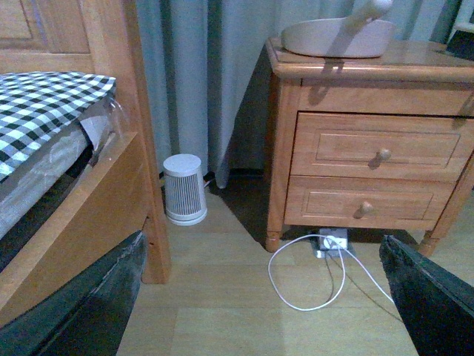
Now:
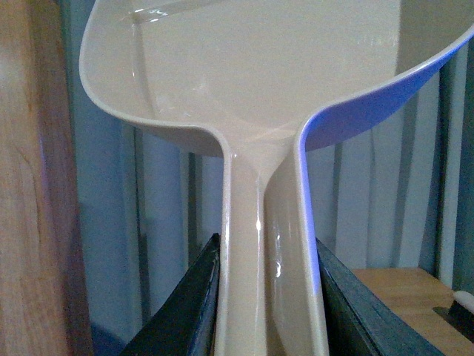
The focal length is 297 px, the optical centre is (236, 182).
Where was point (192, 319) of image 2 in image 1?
on the gripper
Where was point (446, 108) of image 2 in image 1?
out of view
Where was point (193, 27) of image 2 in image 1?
out of view
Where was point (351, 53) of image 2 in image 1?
out of view
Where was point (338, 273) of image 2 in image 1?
on the gripper
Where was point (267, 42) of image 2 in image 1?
out of view
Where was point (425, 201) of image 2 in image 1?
out of view
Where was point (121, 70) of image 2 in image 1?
out of view
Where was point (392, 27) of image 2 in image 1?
out of view
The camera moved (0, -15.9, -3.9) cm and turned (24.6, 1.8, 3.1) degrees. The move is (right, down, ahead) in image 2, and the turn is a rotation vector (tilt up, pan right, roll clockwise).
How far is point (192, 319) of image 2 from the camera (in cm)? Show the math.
Same point in image 1: it moves with the camera, so can't triangulate
Depth ≈ 6.5 cm
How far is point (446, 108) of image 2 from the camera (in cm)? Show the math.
Same point in image 1: out of view, so can't triangulate
Depth ≈ 72.7 cm
